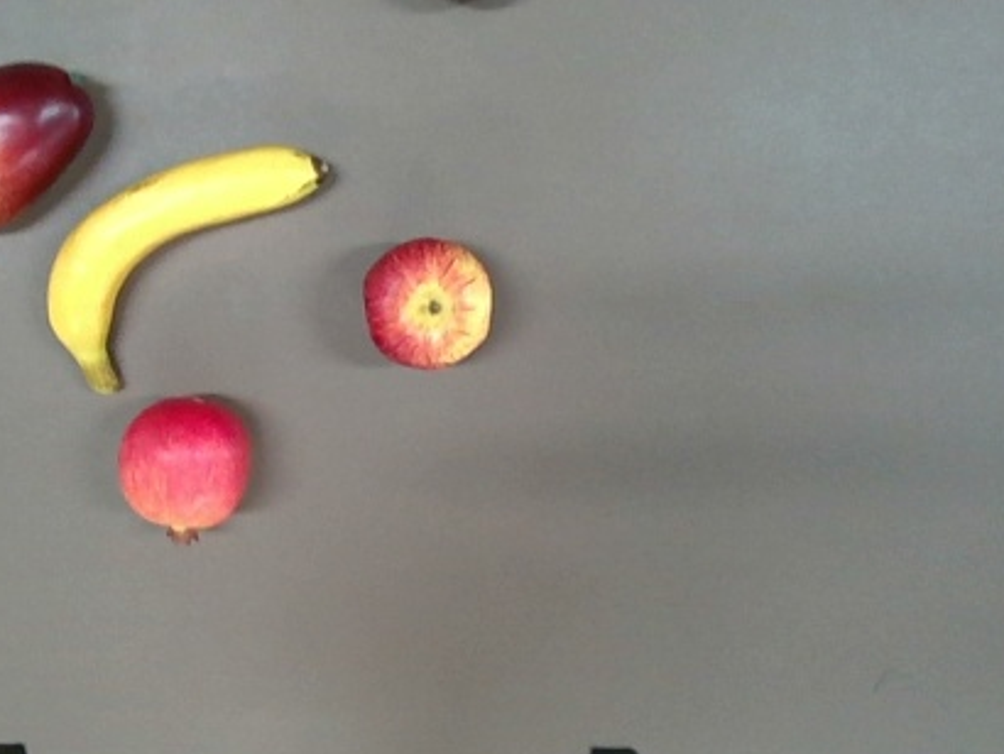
Using screen coordinates where y increases downward, is the dy needed to move a cursor from the plain red pomegranate @ <182, 446> to the banana @ <204, 194> positive or negative?
1: positive
2: negative
2
Suppose the image is rotated so its left edge becomes the top edge. Would the banana @ <204, 194> be below or above the apple @ <427, 287>?
1: above
2: below
1
If this photo were rotated a quarter turn clockwise, would the banana @ <204, 194> end up above or below the apple @ <427, 287>?
1: below
2: above
2
Starting a slow downward pan at the top of the picture, which would a viewer see before the other: the apple @ <427, 287> or the plain red pomegranate @ <182, 446>?
1: the apple
2: the plain red pomegranate
1
